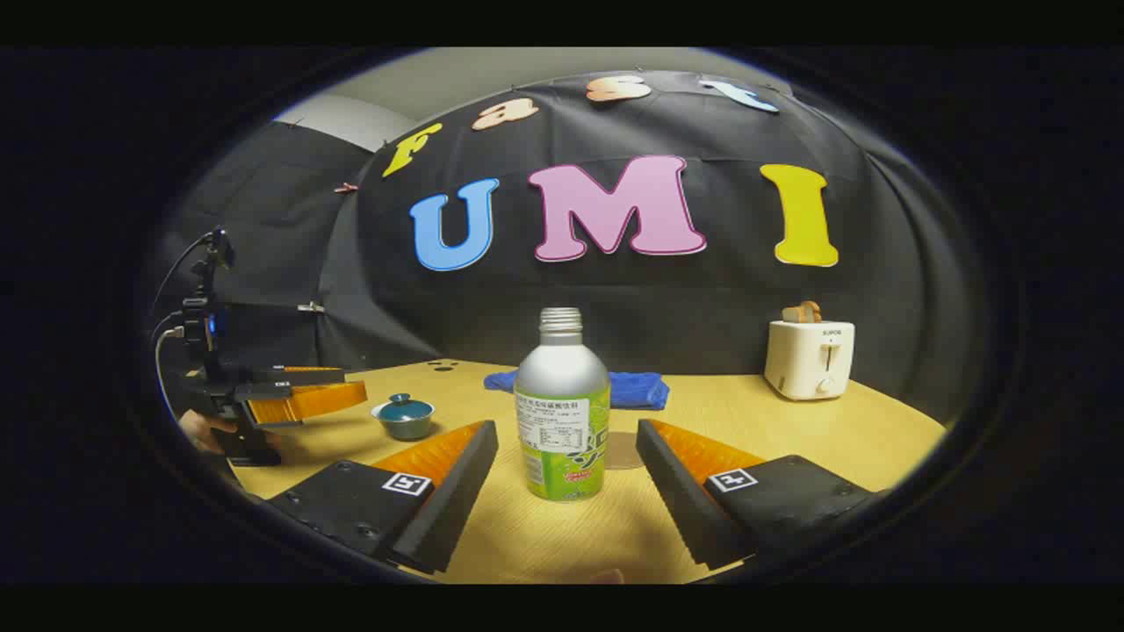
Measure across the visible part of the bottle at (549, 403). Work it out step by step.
Physical size ≈ 6.8 cm
Edge pixels: (515, 402), (610, 406)
Size in pixels = √((610 − 515)² + (406 − 402)²) = 95 px
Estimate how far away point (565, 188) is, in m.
0.508
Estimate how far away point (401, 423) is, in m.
0.271
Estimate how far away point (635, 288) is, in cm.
55.1
